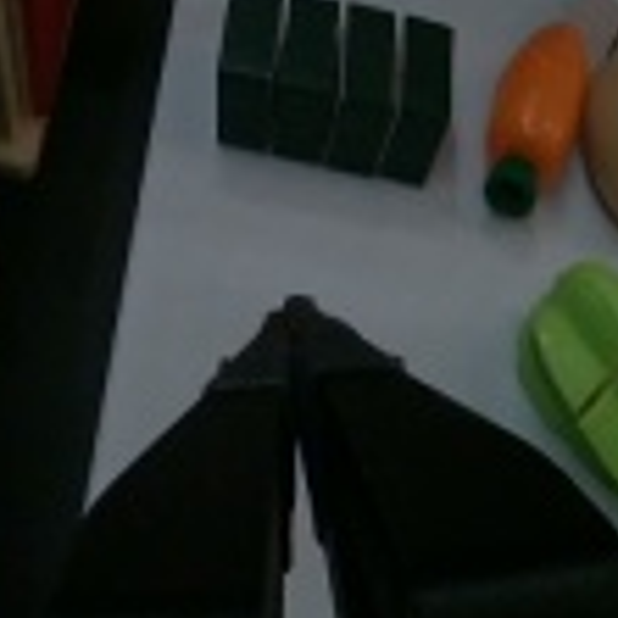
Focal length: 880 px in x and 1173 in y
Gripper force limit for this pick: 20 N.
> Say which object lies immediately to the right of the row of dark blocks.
The orange toy with a dark green end lies immediately to the right of the dark blocks.
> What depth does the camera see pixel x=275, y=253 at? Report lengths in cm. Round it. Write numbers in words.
Thirty-two centimetres
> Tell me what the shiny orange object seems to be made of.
It seems to be made of smooth, glossy plastic.
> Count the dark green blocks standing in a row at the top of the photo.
Four blocks
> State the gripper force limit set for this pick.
The gripper force limit is 20 N.
